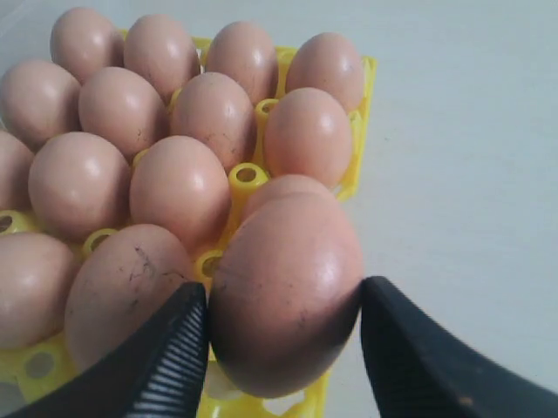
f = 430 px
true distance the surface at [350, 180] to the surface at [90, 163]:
11.5 cm.
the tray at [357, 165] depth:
21.1 cm.
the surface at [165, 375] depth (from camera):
8.1 cm.
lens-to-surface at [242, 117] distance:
20.0 cm.
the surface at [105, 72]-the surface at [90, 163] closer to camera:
The surface at [90, 163].
